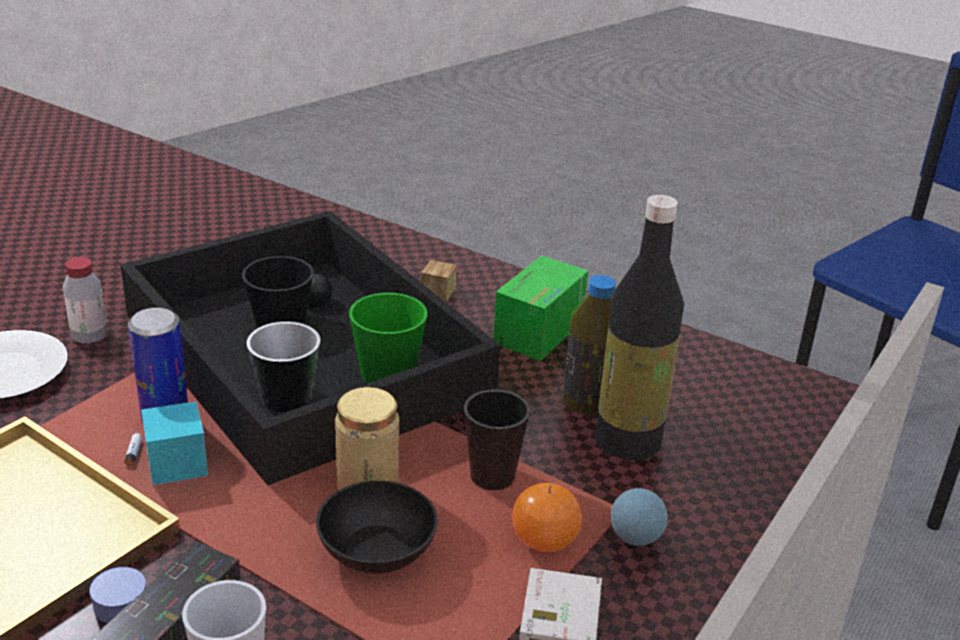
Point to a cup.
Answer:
(278, 279)

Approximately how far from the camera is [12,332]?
4.632 ft

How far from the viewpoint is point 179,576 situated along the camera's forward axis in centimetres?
104.3

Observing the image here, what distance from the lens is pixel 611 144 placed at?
4110 millimetres

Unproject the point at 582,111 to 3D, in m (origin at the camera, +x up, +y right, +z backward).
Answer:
(0.795, 0.391, -4.369)

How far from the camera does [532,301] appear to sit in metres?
1.41

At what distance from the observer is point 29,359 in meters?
1.38

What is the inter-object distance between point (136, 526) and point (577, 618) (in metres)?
0.45

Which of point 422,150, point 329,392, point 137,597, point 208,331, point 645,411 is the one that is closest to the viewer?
point 137,597

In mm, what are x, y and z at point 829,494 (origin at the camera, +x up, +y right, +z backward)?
(-162, 325, -1065)

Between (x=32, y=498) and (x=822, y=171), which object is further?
(x=822, y=171)

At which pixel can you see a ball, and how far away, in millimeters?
(639, 517), 1127 millimeters

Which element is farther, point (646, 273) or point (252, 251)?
point (252, 251)

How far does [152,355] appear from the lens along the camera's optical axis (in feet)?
4.00

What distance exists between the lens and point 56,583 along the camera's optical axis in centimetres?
107.7

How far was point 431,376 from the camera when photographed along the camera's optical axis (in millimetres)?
1279

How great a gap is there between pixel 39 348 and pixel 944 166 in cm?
198.9

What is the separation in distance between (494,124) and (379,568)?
3293mm

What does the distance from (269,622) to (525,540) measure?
0.26m
